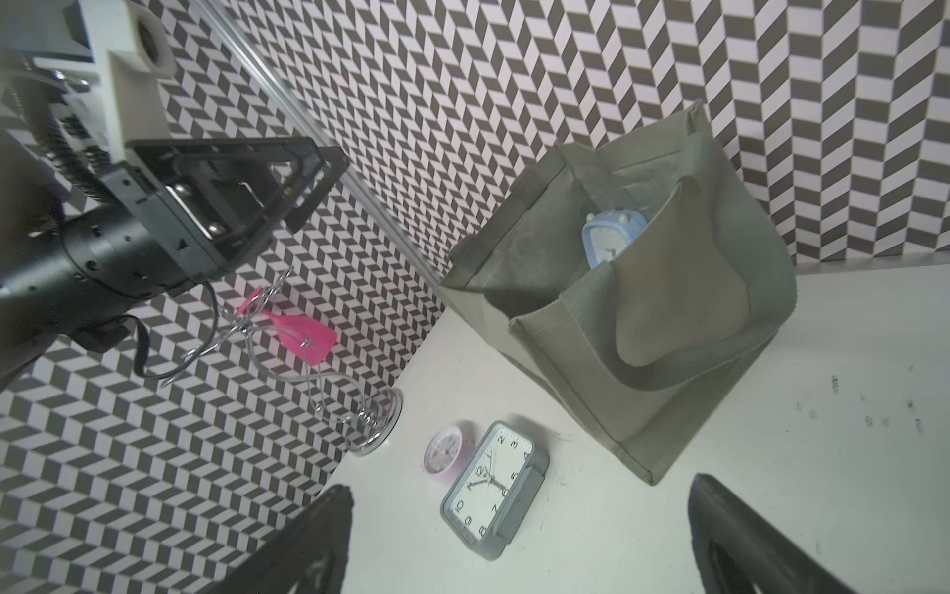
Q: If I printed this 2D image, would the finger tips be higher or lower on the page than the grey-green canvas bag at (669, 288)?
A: In the 2D image, the finger tips appear lower than the grey-green canvas bag at (669, 288).
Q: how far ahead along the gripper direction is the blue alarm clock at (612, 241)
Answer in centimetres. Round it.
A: Approximately 32 centimetres.
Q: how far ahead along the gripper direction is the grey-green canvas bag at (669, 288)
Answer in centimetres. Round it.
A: Approximately 16 centimetres.
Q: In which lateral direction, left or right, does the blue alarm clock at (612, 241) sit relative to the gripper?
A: Right, judging by the image.
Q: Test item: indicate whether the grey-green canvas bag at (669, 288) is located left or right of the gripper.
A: Right, no doubt.
